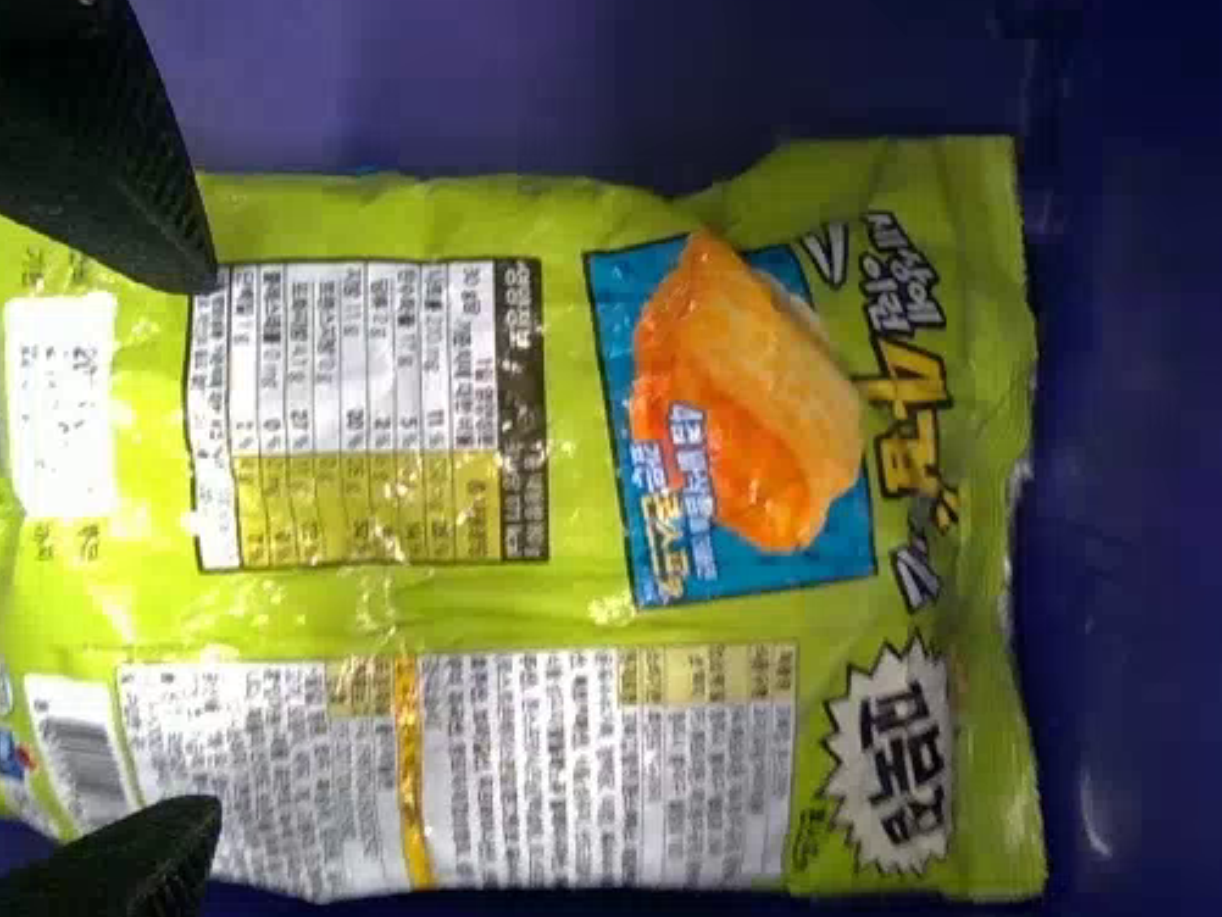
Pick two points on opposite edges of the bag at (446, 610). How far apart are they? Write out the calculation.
Actual size: about 13.8 cm
Edge pixels: (444, 179), (448, 886)
Size in pixels = sqrt((448 - 444)^2 + (886 - 179)^2) = 707 px
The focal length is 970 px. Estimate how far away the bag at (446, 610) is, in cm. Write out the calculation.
Depth = focal length * actual size / size in pixels = 970 * 13.8 / 707 = 18.9 cm
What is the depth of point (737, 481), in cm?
18.3
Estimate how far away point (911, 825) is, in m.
0.203
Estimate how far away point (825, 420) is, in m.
0.185
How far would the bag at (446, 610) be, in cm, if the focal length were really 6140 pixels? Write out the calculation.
Depth = focal length * actual size / size in pixels = 6140 * 13.8 / 707 = 119.8 cm
